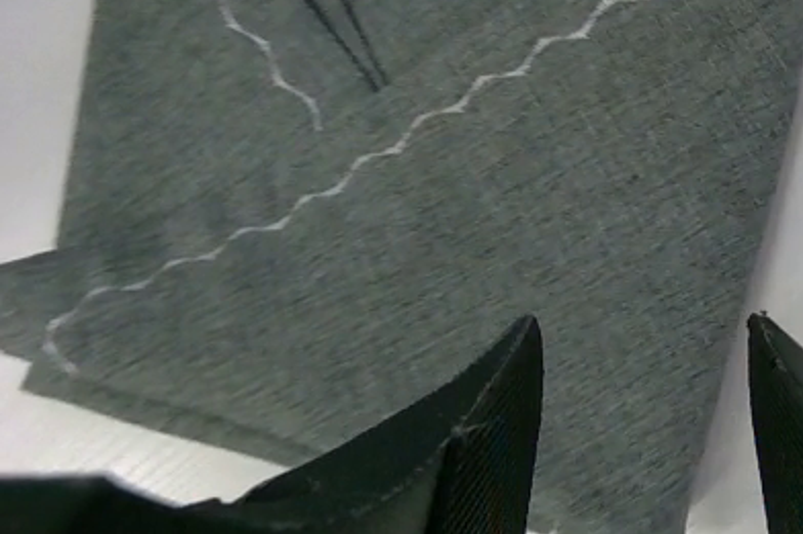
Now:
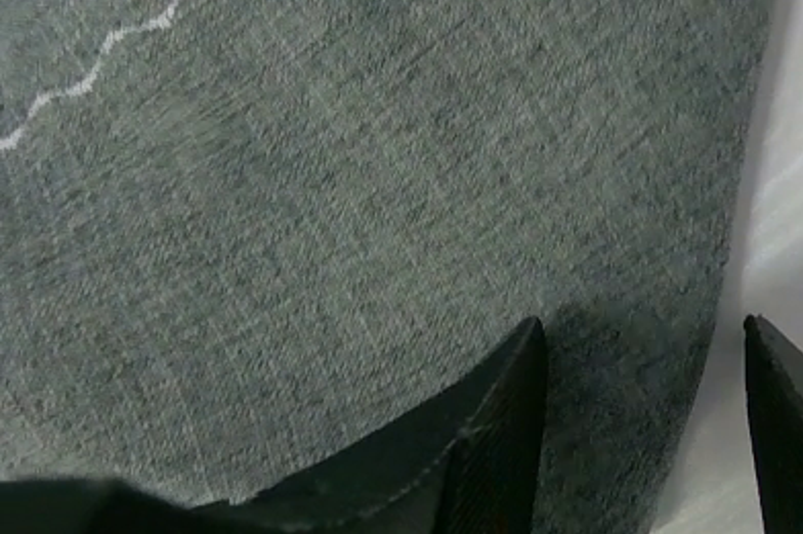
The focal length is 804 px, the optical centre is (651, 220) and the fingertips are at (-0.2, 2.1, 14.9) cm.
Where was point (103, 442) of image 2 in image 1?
[330, 422]
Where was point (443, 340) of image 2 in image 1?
[554, 357]
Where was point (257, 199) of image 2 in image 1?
[440, 263]
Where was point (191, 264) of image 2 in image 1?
[393, 304]
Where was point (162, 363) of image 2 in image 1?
[368, 370]
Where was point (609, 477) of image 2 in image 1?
[673, 453]
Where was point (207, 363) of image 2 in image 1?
[398, 371]
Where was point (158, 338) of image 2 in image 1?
[367, 353]
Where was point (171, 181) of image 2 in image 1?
[382, 248]
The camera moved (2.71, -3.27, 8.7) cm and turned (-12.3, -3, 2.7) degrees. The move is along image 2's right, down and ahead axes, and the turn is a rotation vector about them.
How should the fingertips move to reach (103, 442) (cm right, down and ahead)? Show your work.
Same point in image 1: (330, 422)
Lens distortion: small
Corrected for the turn = (330, 422) rotated by (12.3, 3, -2.7) degrees = (392, 256)
Shift in x = 392 - 103 = 289 px
Pixels from centre = 392 - 651 = -259 px
Depth = (focal length * move right - pixels from centre * move ahead) / shift = (804 * 2.71 - (-259) * 8.7) / 289 = (2178.84 - (-2253.3)) / 289 = 4432.14 / 289 = 15.3 cm
Right of the camera ~ -10.6 cm
Down from the camera ~ 4.3 cm
From the fingertips = (right, down, depth) - fingertips = (-10.6, 4.3, 15.3) - (-0.2, 2.1, 14.9) = (-10.4, 2.2, 0.4) cm
Between the fingers? no
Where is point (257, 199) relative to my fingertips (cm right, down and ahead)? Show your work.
Same point in image 1: (440, 263)
Lens distortion: small
Corrected for the turn = (440, 263) rotated by (12.3, 3, -2.7) degrees = (481, 99)
Shift in x = 481 - 257 = 224 px
Pixels from centre = 481 - 651 = -170 px
Depth = (focal length * move right - pixels from centre * move ahead) / shift = (804 * 2.71 - (-170) * 8.7) / 224 = (2178.84 - (-1479)) / 224 = 3657.84 / 224 = 16.3 cm
Right of the camera = (x - centre x) * depth / focal length = (257 - 651) * 16.3 / 804 = -8.0 cm
Down from the camera = (y - centre y) * depth / focal length = (199 - 220) * 16.3 / 804 = -0.4 cm
From the fingertips = (right, down, depth) - fingertips = (-8.0, -0.4, 16.3) - (-0.2, 2.1, 14.9) = (-7.8, -2.5, 1.4) cm
Between the fingers? no
